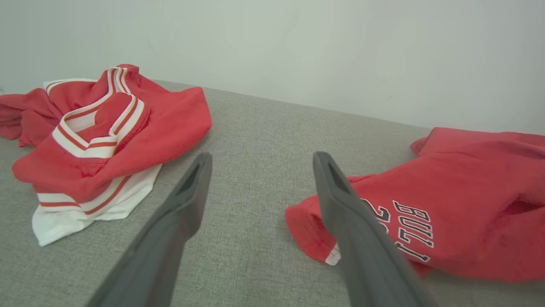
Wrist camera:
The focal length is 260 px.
Tell me by how much point <410, 96> is farther from the camera than point <270, 260>.
16.3 inches
How much distance separates the camera from point <152, 35>?
21.8 inches
Compute the depth difference, point <223, 135> minus point <431, 225>.
4.5 inches
From point <270, 260>, how far is point <223, 135>?
6.7 inches
Let me know the depth of point <11, 259>.
6.2 inches
